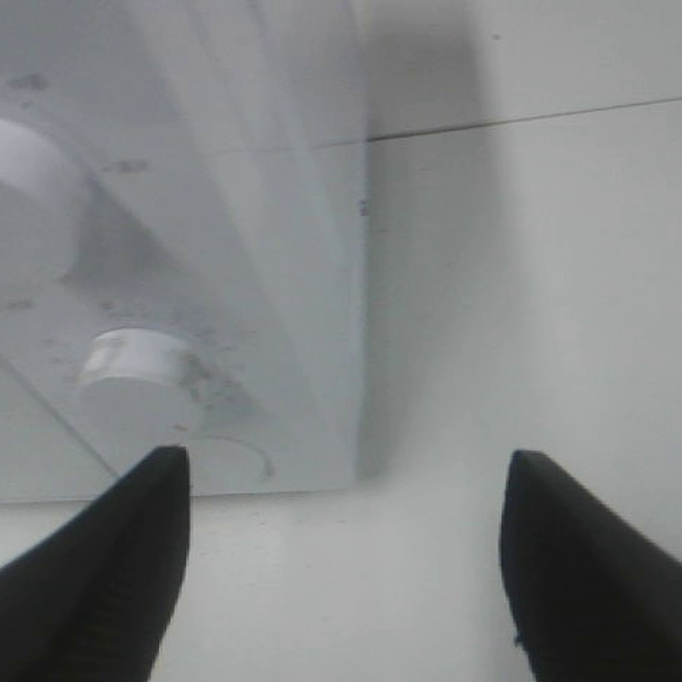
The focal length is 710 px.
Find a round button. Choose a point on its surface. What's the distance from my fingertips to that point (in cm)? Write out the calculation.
Where the fingertips would meet: at (350, 501), depth: about 12.0 cm
Round button: at (144, 380), depth: about 18.9 cm
Ahead = object depth - fingertip depth = 18.9 - 12.0 = 6.9 cm
Right of the fingertips: about -5.4 cm
Down from the fingertips: about -1.4 cm
Total distance = sqrt(ahead^2 + right^2 + down^2) = sqrt(6.9^2 + (-5.4)^2 + (-1.4)^2) = 8.9 cm
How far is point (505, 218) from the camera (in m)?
0.364
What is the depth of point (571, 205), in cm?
36.1
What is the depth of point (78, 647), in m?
0.073
